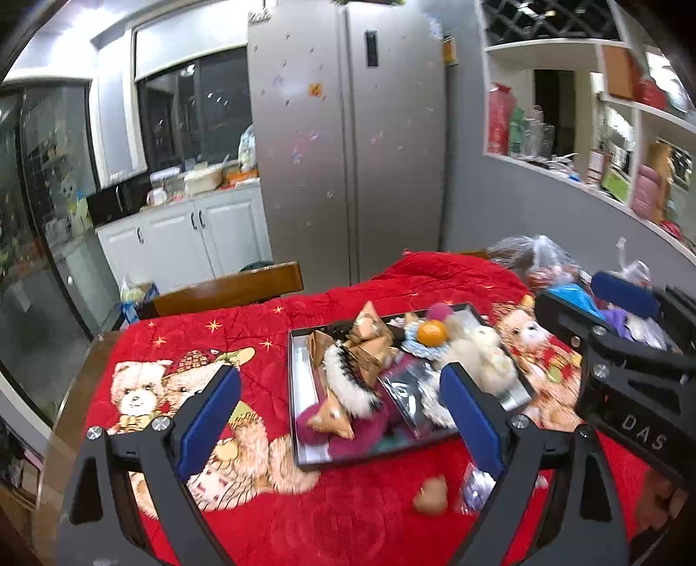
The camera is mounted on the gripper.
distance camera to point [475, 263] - 58.2 centimetres.
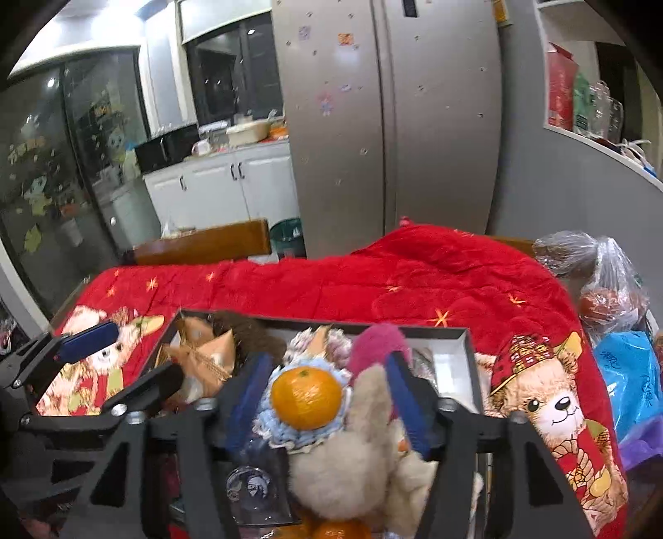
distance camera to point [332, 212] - 112.3 centimetres.
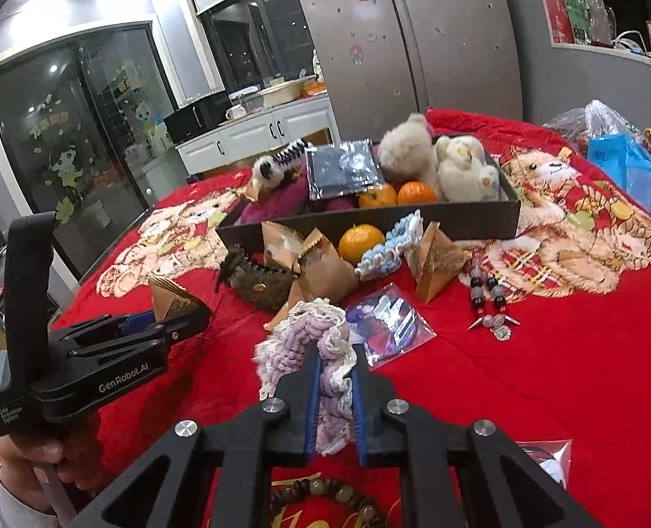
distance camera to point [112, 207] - 161.0 centimetres.
